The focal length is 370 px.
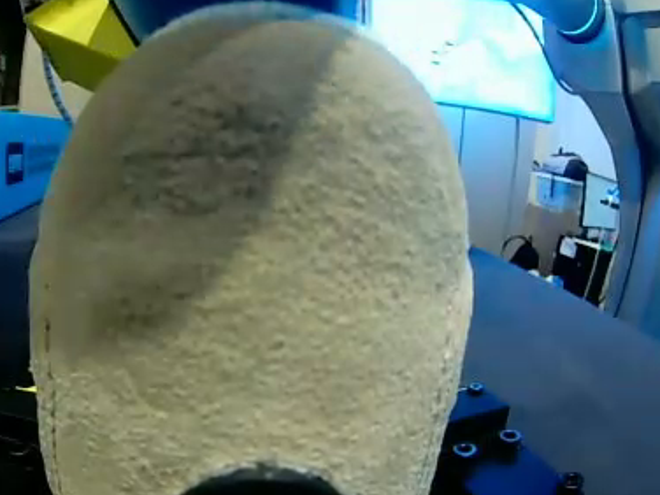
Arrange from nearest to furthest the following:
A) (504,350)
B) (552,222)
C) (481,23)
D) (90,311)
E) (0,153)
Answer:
(90,311), (504,350), (0,153), (481,23), (552,222)

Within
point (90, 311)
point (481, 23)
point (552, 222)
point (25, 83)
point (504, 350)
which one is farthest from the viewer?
point (552, 222)

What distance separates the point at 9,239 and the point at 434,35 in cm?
204.4

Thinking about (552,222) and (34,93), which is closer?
(34,93)

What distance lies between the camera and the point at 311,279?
0.043m

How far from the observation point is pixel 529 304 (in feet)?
1.022

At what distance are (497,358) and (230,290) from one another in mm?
222

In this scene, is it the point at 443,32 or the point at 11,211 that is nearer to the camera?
the point at 11,211

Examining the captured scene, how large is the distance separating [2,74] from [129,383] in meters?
6.350

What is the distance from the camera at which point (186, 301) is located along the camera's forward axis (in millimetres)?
39

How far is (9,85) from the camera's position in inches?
139.63

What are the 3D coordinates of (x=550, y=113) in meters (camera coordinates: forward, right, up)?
(1.617, 1.203, 0.657)

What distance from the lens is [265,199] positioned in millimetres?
42

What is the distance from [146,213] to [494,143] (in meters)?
2.668

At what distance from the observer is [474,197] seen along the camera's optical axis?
2.476 metres

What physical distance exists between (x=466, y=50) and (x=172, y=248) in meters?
2.092

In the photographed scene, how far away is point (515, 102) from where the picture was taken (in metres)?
1.675

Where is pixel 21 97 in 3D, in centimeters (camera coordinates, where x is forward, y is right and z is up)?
(180.8, -214.5, 108.8)

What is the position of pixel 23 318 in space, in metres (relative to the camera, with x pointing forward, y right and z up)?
(0.162, -0.177, -0.046)

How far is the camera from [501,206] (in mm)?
2432

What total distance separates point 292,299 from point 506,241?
2.745 m

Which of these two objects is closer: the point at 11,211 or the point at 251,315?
the point at 251,315

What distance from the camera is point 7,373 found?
117 millimetres
